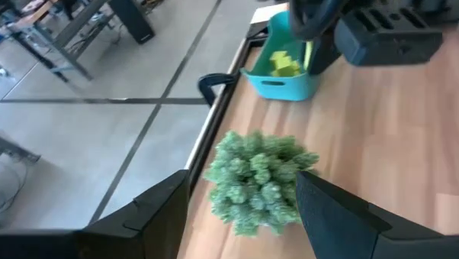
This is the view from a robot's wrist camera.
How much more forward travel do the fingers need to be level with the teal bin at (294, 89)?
366mm
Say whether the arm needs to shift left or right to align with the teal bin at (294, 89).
right
